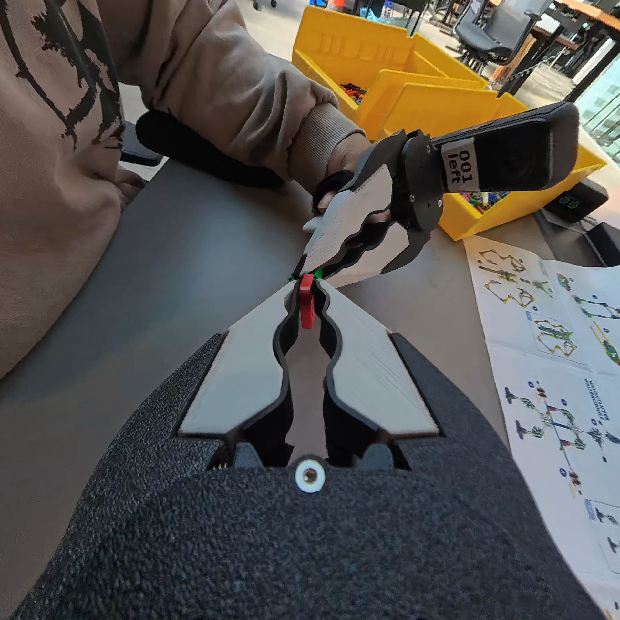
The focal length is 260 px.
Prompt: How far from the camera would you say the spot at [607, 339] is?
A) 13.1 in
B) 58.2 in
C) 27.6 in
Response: A

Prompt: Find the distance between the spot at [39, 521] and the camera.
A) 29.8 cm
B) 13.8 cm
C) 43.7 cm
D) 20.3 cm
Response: B

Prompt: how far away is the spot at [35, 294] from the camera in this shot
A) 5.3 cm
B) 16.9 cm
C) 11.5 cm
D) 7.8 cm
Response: B

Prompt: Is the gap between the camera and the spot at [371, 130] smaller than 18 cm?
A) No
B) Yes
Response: A

